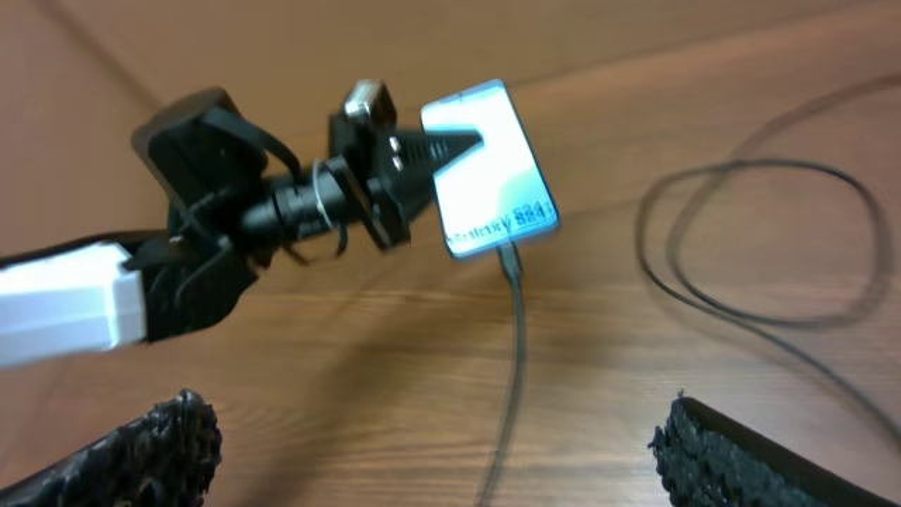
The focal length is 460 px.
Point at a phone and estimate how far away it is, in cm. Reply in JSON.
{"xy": [496, 202], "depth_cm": 30.3}
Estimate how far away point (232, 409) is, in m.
0.604
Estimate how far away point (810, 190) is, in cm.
43.8
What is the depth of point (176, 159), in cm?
29.1
